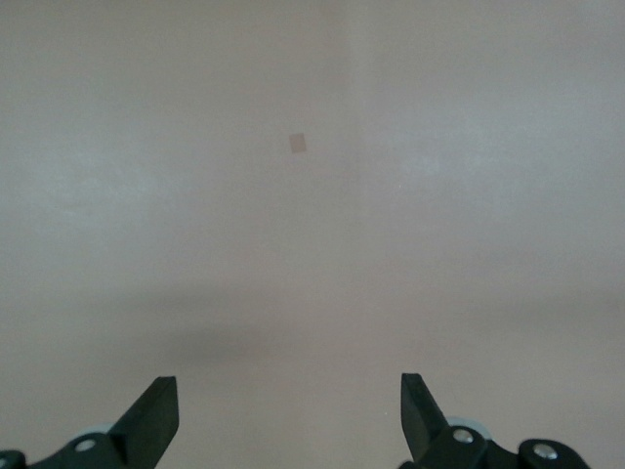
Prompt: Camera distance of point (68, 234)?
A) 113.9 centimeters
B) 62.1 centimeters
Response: B) 62.1 centimeters

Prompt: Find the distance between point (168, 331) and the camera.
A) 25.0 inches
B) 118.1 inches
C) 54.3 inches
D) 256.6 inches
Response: A) 25.0 inches

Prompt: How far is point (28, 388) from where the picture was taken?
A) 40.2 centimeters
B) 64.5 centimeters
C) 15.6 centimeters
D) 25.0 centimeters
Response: B) 64.5 centimeters

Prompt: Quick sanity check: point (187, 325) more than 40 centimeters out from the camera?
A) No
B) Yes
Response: B) Yes

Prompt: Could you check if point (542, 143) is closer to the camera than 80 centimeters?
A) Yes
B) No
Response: A) Yes

